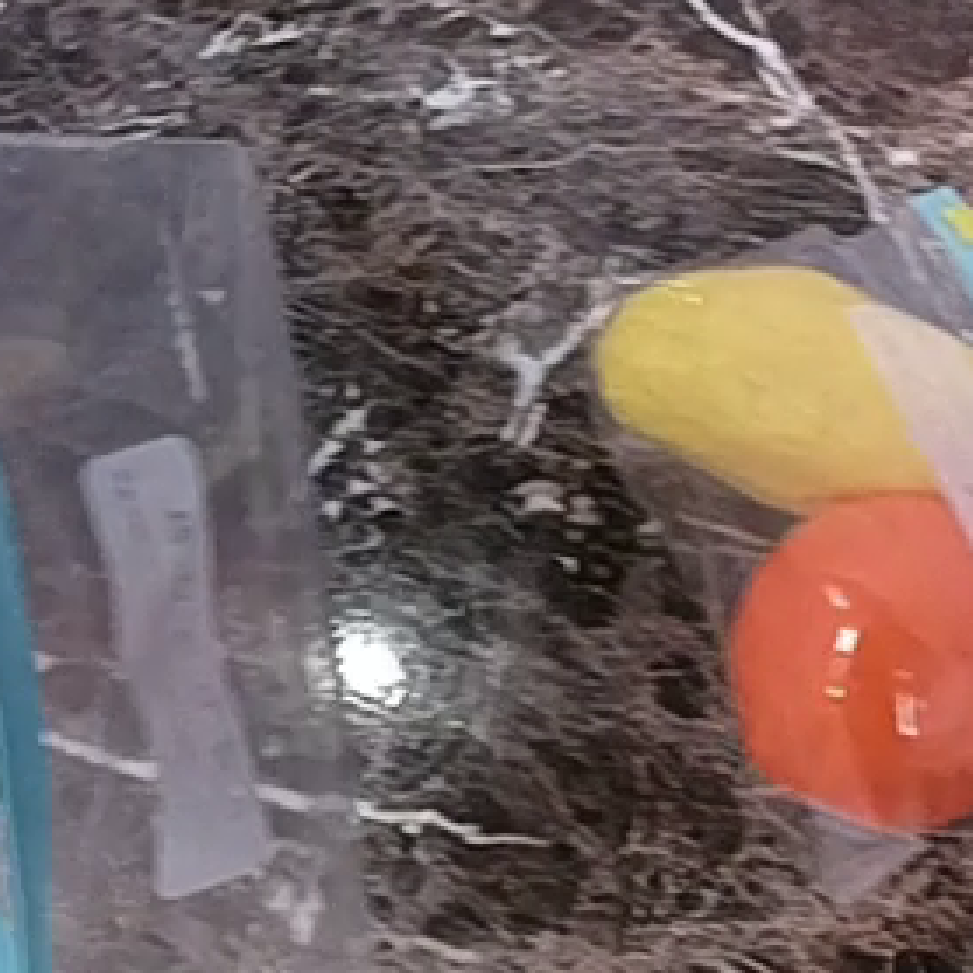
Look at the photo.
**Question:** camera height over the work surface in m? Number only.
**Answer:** 0.313

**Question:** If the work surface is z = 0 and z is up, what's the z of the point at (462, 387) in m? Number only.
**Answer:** 0.000

